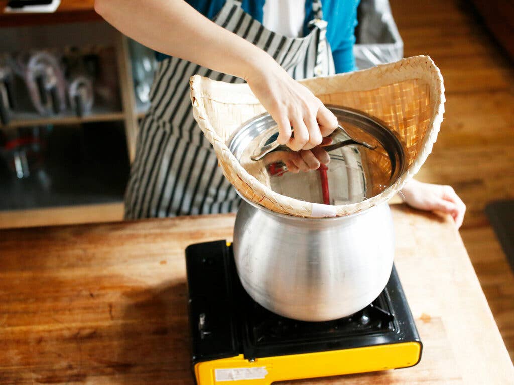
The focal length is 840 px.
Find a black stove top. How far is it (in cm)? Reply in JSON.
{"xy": [274, 331], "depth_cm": 117.6}
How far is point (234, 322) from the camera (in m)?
1.192
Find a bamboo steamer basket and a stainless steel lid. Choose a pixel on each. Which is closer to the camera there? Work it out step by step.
Bamboo steamer basket: pixel (355, 90), depth ~ 123.4 cm
Stainless steel lid: pixel (345, 168), depth ~ 111.2 cm
Compare the depths: 111.2 < 123.4
Answer: stainless steel lid
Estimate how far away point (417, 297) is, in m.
1.314
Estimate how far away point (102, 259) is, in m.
1.407
